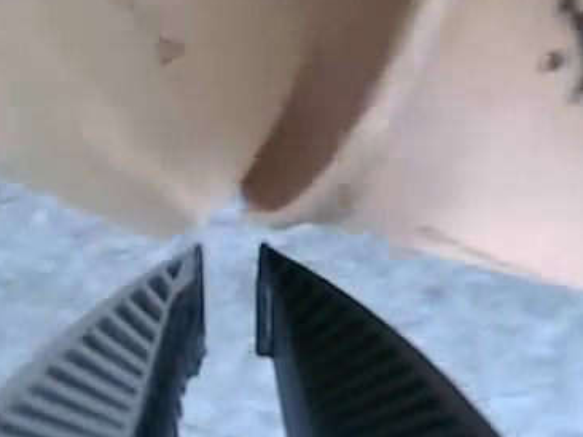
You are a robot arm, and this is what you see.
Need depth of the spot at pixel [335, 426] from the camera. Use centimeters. I'd estimate 9.1 centimeters.
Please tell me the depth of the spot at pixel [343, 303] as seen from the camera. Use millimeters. Maybe 115 millimeters.
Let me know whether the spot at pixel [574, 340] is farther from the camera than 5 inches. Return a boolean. true
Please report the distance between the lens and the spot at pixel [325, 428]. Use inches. 3.6 inches.
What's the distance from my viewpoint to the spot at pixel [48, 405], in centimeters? It's 9.1 centimeters away.
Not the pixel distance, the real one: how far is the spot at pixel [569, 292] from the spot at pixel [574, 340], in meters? I get 0.016 meters.
